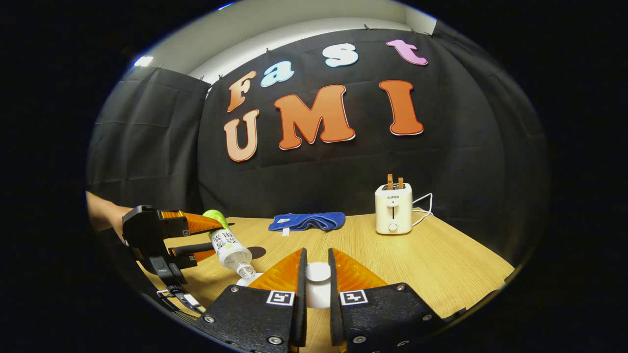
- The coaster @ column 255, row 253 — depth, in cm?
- Roughly 45.4 cm.
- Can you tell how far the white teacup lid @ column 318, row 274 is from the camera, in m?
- Looks like 0.103 m.
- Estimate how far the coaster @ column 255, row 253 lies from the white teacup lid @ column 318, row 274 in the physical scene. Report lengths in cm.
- Just about 45.1 cm.
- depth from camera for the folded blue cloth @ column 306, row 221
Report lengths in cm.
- Estimated at 64.8 cm.
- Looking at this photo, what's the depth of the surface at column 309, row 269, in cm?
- Around 11.1 cm.
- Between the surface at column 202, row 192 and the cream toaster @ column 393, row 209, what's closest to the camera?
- It's the cream toaster @ column 393, row 209.
